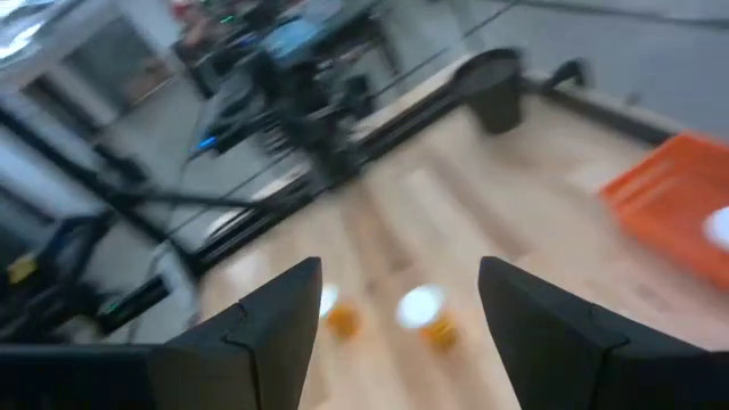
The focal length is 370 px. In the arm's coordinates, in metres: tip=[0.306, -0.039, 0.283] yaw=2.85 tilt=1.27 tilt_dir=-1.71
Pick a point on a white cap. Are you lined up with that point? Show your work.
White cap: pixel (422, 303)
Going straight down, the gripper lands: below the picture
Offset right in the picture ~ -0.065 m
Offset up in the picture ~ 0.157 m
Picture right, in the arm's axes = (cos(yaw), sin(yaw)) = (cos(2.85), sin(2.85)) = (-0.958, 0.287)
Picture up, in the arm's axes = (-sin(yaw), cos(yaw)) = (-0.287, -0.958)
Move = offset right * picture right + offset up * picture up = -0.065 * (-0.958, 0.287) + 0.157 * (-0.287, -0.958) = (0.017, -0.169) m
Target = tip + move = (0.306, -0.039) + (0.017, -0.169) = (0.323, -0.208) m
Distance to move = sqrt(0.017**2 + (-0.169)**2) = 0.170 m
Lined up (within 0.02 m)? 0.170 >= 0.02, so no
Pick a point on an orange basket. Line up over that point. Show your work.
Orange basket: pixel (664, 198)
Going straight down, the gripper lands: below the picture
Offset right in the picture ~ 0.203 m
Offset up in the picture ~ 0.233 m
Picture right, in the arm's axes = (cos(yaw), sin(yaw)) = (cos(2.85), sin(2.85)) = (-0.958, 0.287)
Picture up, in the arm's axes = (-sin(yaw), cos(yaw)) = (-0.287, -0.958)
Move = offset right * picture right + offset up * picture up = 0.203 * (-0.958, 0.287) + 0.233 * (-0.287, -0.958) = (-0.261, -0.165) m
Target = tip + move = (0.306, -0.039) + (-0.261, -0.165) = (0.045, -0.204) m
Distance to move = sqrt((-0.261)**2 + (-0.165)**2) = 0.309 m
Lined up to begin with (within 0.02 m)? 0.309 >= 0.02, so no
